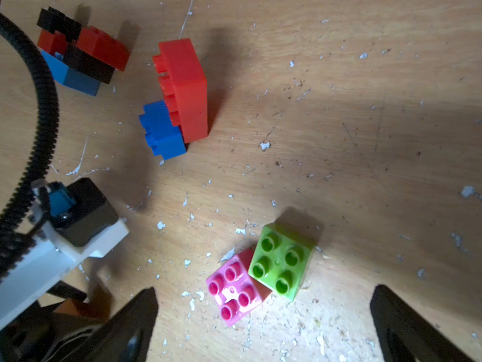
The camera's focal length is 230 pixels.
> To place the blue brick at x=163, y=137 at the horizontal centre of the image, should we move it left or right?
Right.
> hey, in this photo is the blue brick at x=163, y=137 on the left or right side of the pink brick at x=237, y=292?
Left.
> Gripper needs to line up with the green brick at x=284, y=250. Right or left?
Right.
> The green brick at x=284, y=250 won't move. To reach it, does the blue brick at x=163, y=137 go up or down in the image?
Down.
